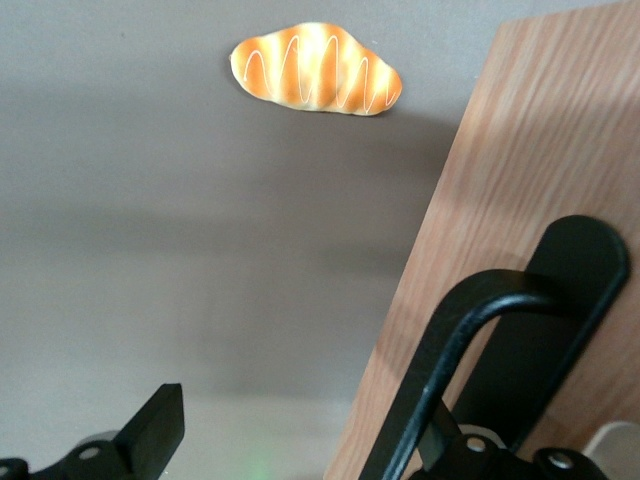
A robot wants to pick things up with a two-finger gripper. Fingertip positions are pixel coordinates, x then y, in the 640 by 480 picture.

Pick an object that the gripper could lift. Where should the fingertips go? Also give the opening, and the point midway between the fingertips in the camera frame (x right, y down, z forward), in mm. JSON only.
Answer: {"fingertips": [[314, 124], [323, 8]], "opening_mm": 84, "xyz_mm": [-4, -140, 307]}

